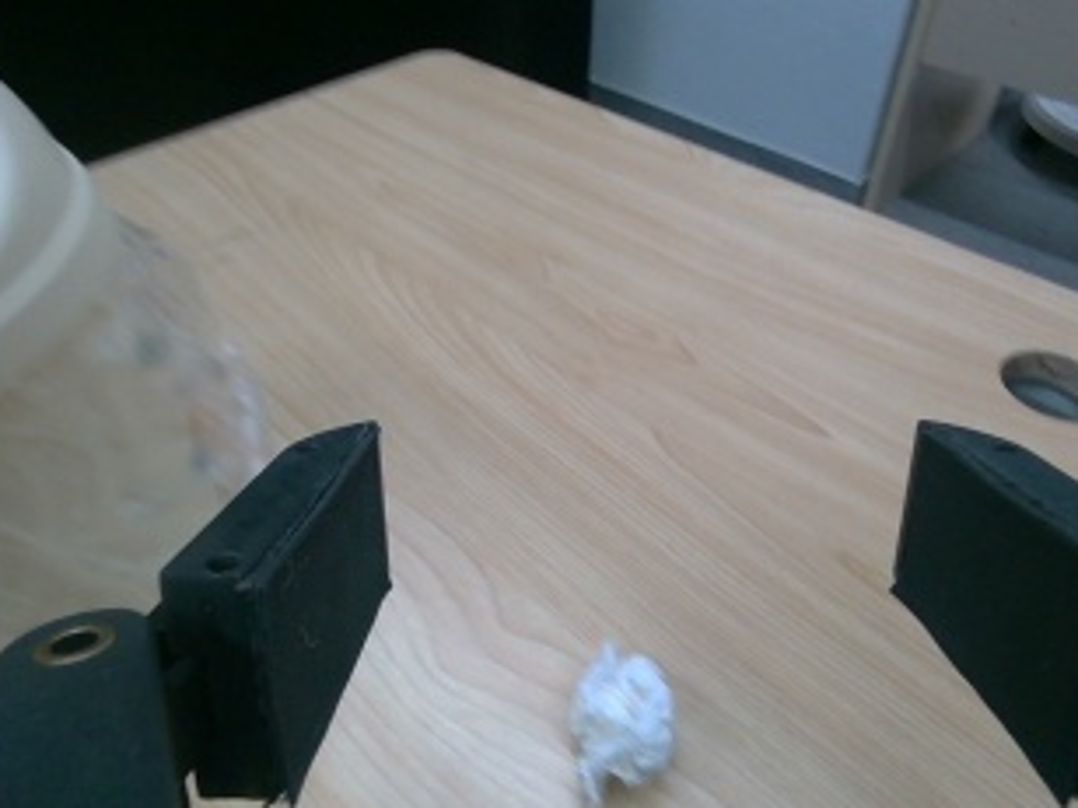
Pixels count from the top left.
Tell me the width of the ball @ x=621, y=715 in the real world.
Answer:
around 1.2 in
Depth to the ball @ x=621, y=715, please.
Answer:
around 8.6 in
